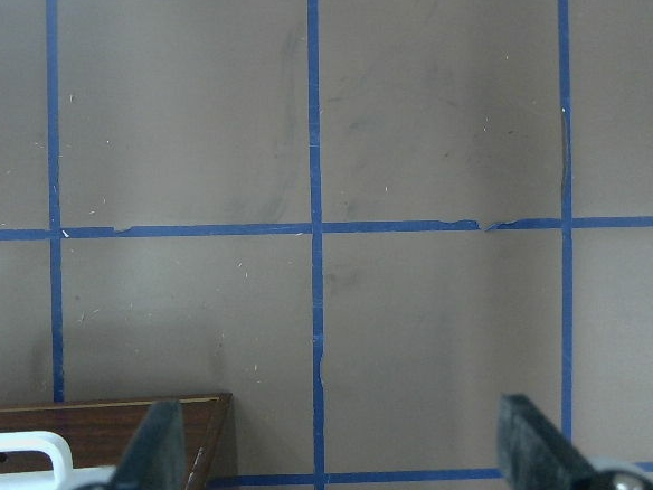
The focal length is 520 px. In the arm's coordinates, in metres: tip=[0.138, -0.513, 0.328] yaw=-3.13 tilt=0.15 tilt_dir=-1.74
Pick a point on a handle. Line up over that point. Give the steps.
Handle: pixel (45, 442)
Going straight down, the gripper lands at: (304, 300)
Offset right in the image ≈ -0.185 m
Offset up in the image ≈ -0.080 m
Image right, in the arm's axes = (cos(yaw), sin(yaw)) = (cos(-3.13), sin(-3.13)) = (-1.000, -0.012)
Image up, in the arm's axes = (-sin(yaw), cos(yaw)) = (0.012, -1.000)
Move = offset right * image right + offset up * image up = -0.185 * (-1.000, -0.012) + (-0.080) * (0.012, -1.000) = (0.184, 0.082) m
New position = tip + move = (0.138, -0.513) + (0.184, 0.082) = (0.322, -0.431) m
Length of the move = sqrt(0.184^2 + 0.082^2) = 0.201 m
Already lined up (within 0.02 m)? 0.201 >= 0.02, so no
